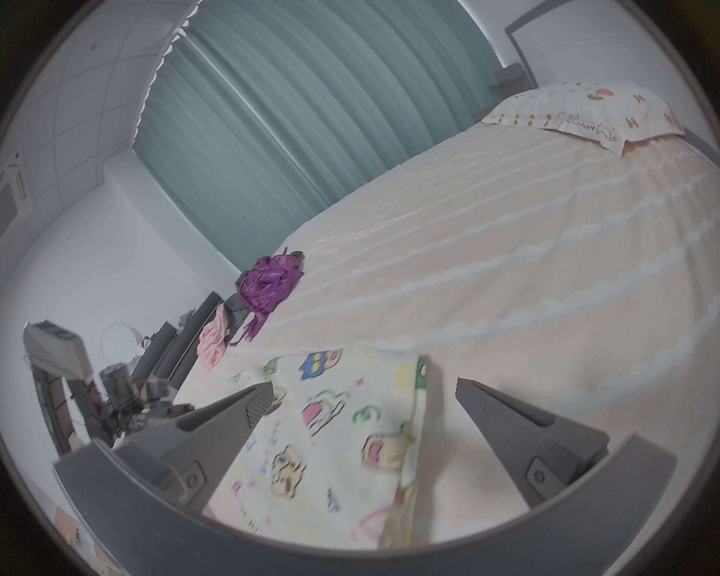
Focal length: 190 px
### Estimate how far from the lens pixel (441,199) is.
36.3 cm

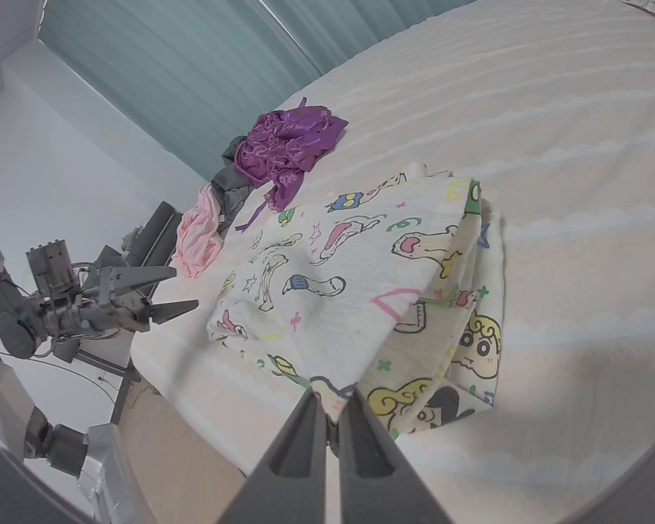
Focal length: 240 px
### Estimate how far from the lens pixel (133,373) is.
169.9 cm

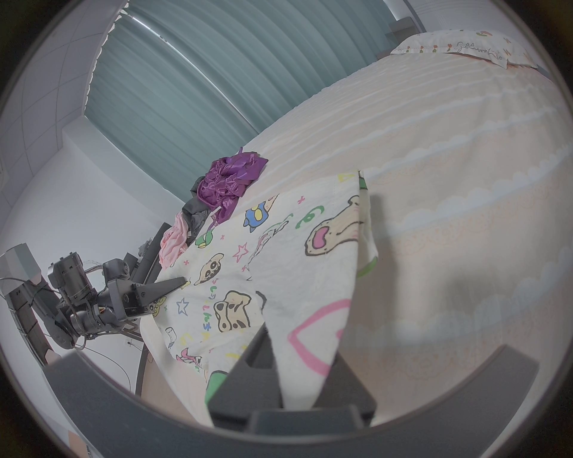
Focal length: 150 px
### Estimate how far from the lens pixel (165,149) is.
145.4 cm

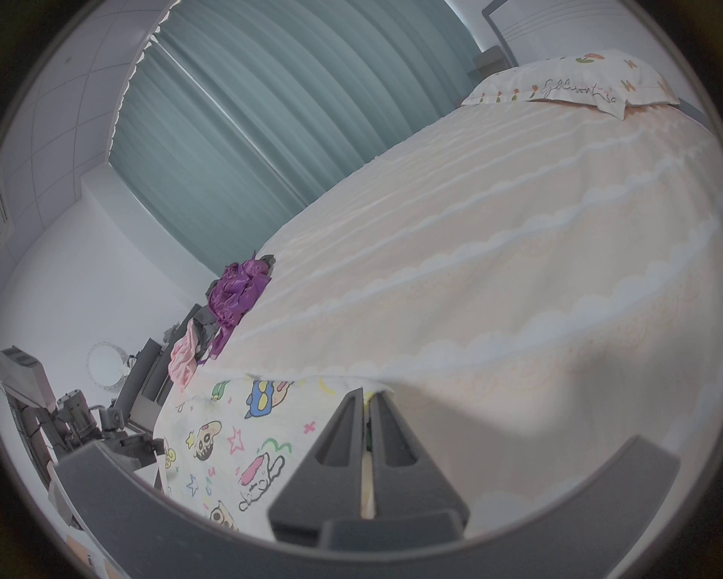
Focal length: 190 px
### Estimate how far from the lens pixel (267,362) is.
21.7 cm

